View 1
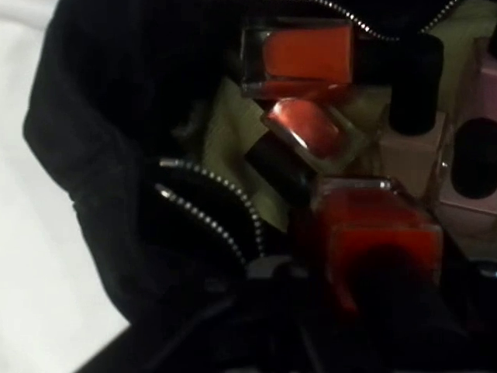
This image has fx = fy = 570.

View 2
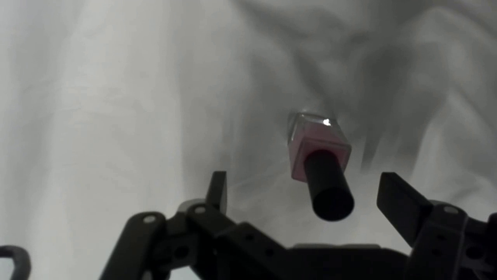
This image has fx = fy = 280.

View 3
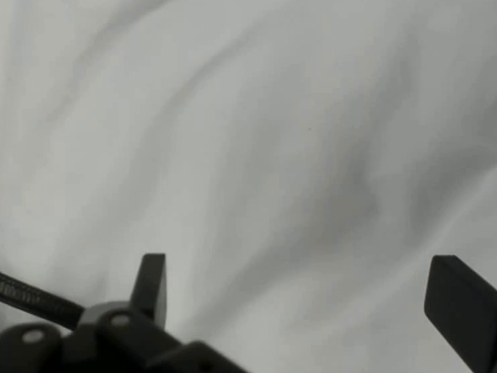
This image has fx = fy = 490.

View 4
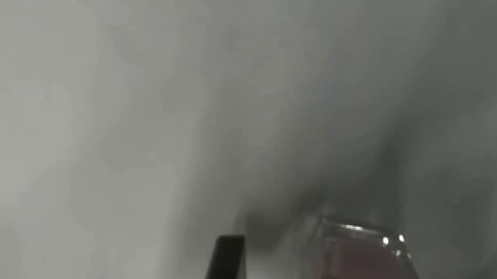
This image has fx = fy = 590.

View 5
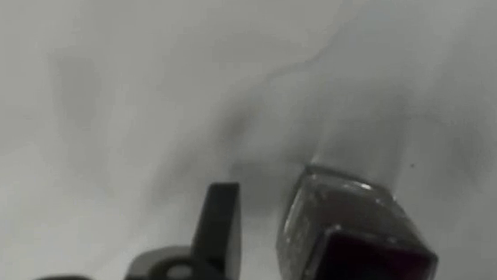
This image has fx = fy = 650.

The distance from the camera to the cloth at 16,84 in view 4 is 17.7 centimeters.
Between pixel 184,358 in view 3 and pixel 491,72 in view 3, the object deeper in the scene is pixel 491,72 in view 3.
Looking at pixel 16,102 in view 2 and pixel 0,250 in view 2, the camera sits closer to pixel 16,102 in view 2.
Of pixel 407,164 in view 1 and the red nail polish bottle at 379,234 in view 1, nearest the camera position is the red nail polish bottle at 379,234 in view 1.
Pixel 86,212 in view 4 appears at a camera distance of 18.3 centimeters.
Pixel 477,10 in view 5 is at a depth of 16.9 centimeters.
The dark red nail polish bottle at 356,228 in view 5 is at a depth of 14.8 centimeters.
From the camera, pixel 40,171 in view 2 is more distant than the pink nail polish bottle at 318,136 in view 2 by 7.0 centimeters.
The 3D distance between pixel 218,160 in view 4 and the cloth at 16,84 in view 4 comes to 6.1 centimeters.
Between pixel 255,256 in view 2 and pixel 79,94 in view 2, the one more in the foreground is pixel 255,256 in view 2.
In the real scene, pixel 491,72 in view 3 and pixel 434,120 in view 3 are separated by 3.2 centimeters, point to point.
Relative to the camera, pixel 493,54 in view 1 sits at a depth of 21.2 centimeters.
